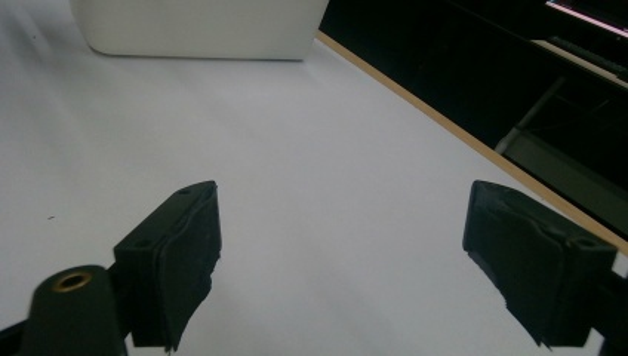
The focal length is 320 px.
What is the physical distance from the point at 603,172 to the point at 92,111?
6.596 ft

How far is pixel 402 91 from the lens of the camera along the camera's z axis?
22.17 inches

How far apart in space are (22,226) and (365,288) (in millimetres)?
195

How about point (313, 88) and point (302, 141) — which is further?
point (313, 88)

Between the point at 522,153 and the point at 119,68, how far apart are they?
1776 mm

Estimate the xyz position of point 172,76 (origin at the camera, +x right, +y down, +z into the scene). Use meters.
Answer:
(-0.140, -0.102, 0.320)

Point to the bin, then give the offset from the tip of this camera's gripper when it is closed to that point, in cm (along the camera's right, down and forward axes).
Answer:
(199, 28), offset (-12.8, -16.6, 22.4)

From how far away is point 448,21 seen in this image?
1.393m

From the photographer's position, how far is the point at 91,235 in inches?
6.88

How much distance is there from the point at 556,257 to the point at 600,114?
190.0 cm

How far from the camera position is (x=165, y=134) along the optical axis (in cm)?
25.4

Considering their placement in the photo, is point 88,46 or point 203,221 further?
point 88,46

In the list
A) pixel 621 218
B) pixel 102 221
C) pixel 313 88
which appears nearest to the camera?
pixel 102 221

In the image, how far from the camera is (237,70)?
0.375 metres

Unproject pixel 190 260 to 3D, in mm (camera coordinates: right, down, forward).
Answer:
(-29, 19, 75)

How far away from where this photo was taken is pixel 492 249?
0.084 meters

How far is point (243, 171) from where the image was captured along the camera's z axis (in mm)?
252

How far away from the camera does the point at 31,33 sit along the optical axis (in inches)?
11.62
